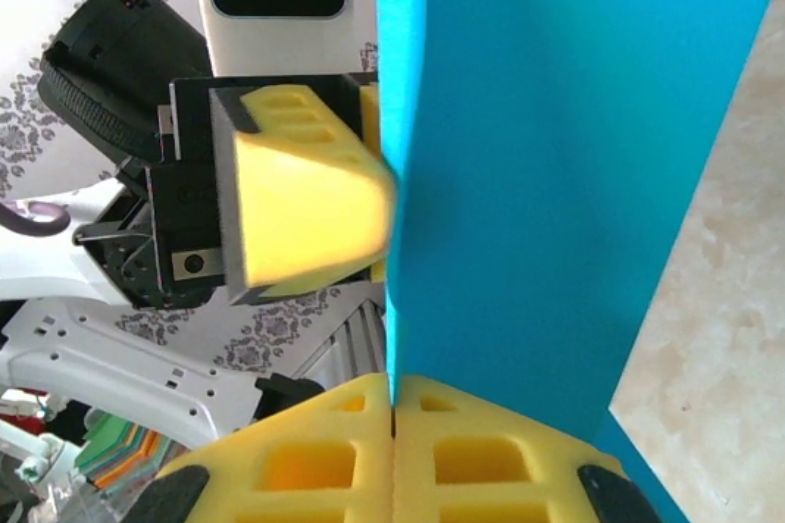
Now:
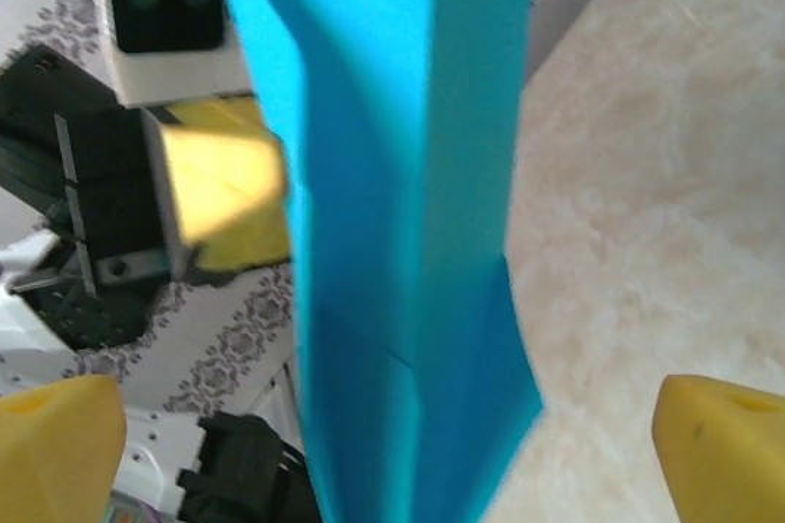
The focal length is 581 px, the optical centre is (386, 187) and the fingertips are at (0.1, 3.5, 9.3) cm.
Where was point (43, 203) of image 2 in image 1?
[116, 155]
